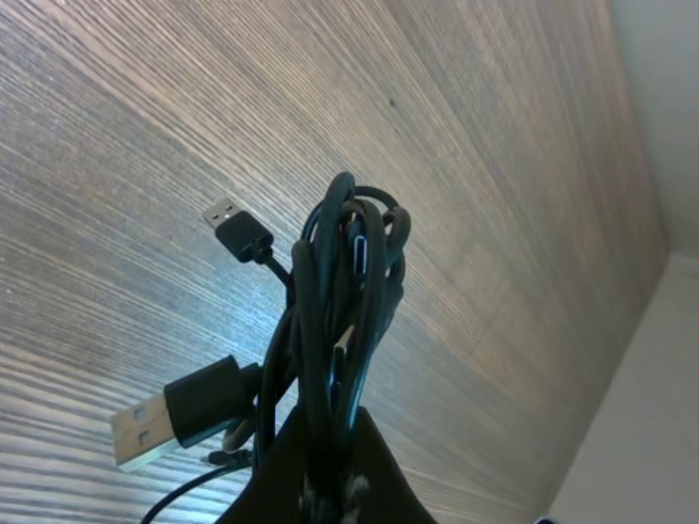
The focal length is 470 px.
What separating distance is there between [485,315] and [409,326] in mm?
118

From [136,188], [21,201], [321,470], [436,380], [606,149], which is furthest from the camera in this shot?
[606,149]

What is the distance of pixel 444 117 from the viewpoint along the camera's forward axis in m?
0.370

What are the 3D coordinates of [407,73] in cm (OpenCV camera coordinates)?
(4.0, -13.2, 33.1)

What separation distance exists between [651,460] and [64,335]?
871 millimetres

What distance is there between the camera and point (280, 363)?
10.3 centimetres

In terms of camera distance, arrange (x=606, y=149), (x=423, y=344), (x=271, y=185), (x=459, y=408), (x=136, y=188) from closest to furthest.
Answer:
(x=136, y=188) → (x=271, y=185) → (x=423, y=344) → (x=459, y=408) → (x=606, y=149)

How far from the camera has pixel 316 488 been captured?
3.04 inches

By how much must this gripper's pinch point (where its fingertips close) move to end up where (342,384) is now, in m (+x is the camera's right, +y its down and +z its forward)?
(0.003, -0.012, -0.010)

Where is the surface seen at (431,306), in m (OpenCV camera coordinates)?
(0.073, 0.040, 0.423)

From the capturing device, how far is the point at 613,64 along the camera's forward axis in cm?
53.1

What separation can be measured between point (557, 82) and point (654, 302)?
0.588 meters

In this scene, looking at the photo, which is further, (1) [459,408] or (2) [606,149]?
(2) [606,149]

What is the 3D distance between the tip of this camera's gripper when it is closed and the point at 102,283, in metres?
0.184

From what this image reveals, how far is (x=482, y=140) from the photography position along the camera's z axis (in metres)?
0.408

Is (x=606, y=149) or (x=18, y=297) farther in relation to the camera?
(x=606, y=149)

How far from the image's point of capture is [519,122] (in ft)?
1.438

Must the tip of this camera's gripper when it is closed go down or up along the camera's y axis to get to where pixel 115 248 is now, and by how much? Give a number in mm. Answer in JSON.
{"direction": "up", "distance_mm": 41}

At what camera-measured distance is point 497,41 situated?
0.389 m

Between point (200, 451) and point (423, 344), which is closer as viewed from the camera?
point (200, 451)

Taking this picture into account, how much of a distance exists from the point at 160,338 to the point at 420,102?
24.0 centimetres

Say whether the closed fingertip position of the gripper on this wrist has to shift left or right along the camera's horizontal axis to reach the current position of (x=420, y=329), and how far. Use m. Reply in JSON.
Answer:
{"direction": "right", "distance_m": 0.066}

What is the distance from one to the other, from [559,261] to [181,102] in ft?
1.580

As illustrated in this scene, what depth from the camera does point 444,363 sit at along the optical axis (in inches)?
18.20

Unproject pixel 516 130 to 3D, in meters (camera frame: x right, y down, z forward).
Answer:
(0.153, -0.121, 0.439)

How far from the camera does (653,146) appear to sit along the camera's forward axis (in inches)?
25.51

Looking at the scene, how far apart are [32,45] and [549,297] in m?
0.553
